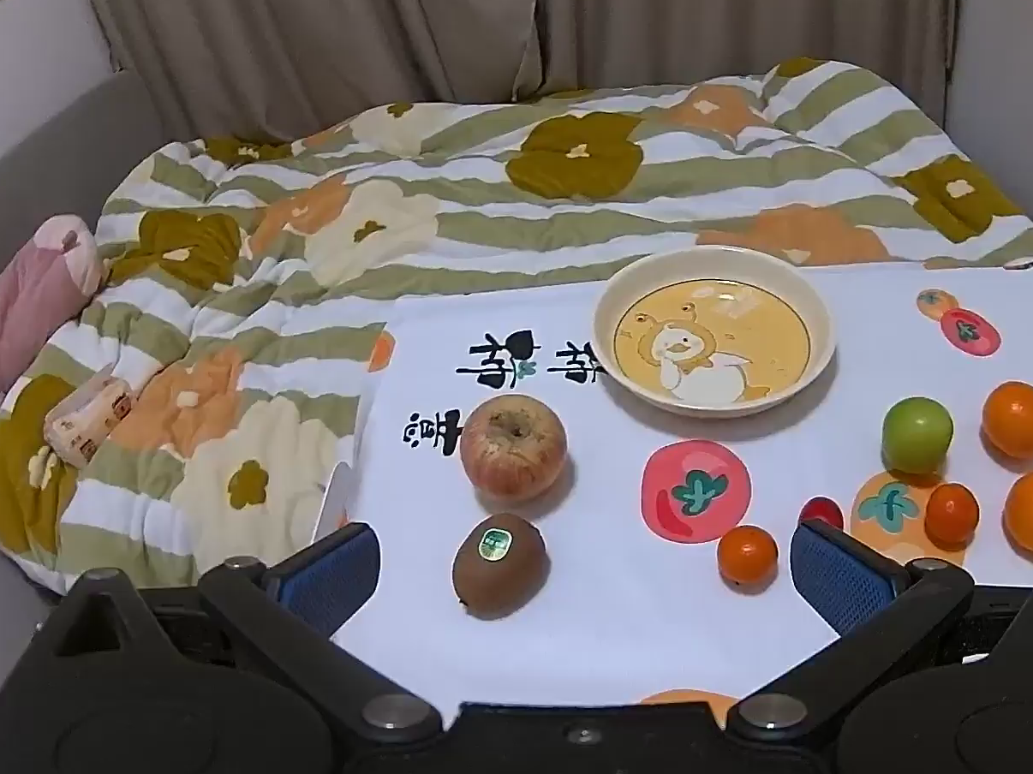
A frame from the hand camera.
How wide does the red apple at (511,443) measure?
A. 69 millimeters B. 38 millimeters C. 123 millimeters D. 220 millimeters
A. 69 millimeters

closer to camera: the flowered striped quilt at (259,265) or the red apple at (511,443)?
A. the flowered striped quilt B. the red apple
B. the red apple

